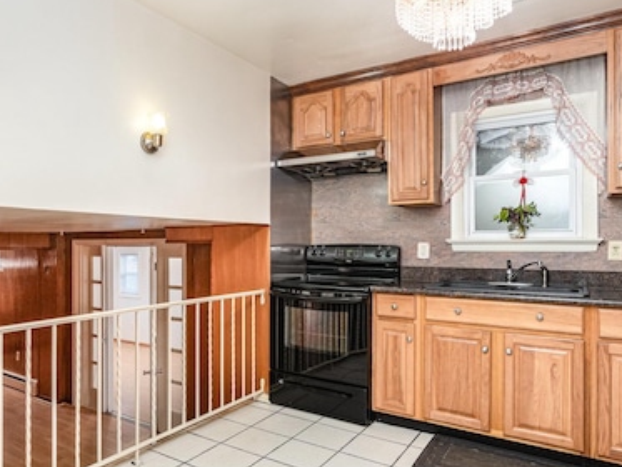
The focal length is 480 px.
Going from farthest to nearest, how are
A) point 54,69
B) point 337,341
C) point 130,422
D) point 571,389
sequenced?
point 130,422 → point 337,341 → point 571,389 → point 54,69

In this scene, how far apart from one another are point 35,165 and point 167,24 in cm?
117

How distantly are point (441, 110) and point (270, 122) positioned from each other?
1223 mm

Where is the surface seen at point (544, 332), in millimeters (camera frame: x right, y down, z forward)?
(1234, 537, 2730)

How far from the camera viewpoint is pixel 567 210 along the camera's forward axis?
3.23 metres

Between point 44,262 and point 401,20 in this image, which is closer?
point 401,20

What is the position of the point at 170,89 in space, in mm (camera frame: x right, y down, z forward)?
(-798, -812, 2616)

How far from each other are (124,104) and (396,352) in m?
2.20

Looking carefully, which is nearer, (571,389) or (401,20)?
(401,20)

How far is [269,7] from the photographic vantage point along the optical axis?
8.36 feet

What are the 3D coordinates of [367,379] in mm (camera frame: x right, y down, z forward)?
(354, 961, 3179)

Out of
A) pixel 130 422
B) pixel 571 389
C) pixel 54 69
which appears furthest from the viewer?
pixel 130 422

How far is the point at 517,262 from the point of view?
11.0 ft

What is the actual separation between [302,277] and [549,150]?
1915mm

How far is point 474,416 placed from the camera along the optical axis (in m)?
2.88

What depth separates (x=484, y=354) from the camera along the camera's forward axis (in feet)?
9.40

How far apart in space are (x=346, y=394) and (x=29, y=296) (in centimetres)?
410

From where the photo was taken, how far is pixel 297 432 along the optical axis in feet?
9.75

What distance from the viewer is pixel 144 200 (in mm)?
2457

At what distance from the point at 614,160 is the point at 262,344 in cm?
248

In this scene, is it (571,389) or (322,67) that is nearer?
(571,389)

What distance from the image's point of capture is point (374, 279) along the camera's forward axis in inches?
144

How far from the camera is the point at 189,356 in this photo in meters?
4.21
